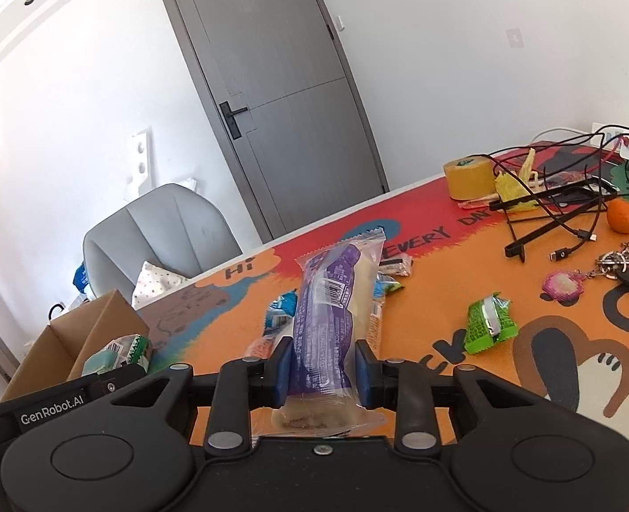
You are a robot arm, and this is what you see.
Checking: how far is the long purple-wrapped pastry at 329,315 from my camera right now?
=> 0.4 ft
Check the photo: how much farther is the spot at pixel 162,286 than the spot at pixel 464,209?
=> 1.4 ft
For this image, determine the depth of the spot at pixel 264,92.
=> 5.5 ft
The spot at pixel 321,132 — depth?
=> 6.0 ft
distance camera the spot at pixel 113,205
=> 5.7 ft
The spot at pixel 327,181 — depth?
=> 6.4 ft
